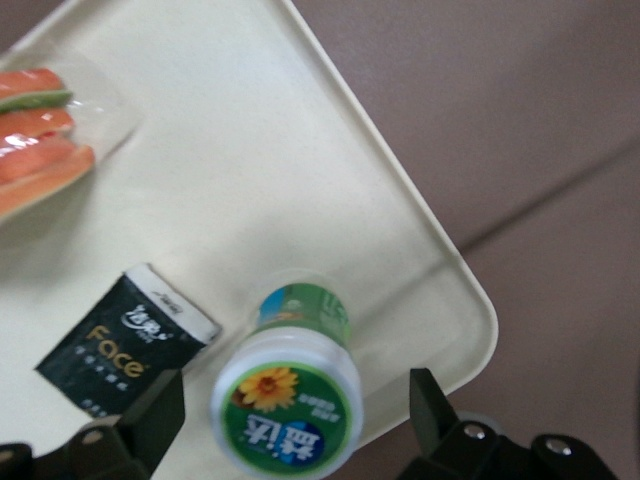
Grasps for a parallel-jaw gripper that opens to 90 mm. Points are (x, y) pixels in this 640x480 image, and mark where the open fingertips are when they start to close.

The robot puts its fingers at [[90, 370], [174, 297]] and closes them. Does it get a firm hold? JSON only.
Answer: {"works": false, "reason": "too_narrow"}

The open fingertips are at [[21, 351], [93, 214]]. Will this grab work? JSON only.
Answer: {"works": false, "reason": "misses"}

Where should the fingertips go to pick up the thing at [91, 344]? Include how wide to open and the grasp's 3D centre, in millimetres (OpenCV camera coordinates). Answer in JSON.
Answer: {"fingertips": [[84, 293], [177, 375]], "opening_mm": 66, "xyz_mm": [-105, 51, 208]}

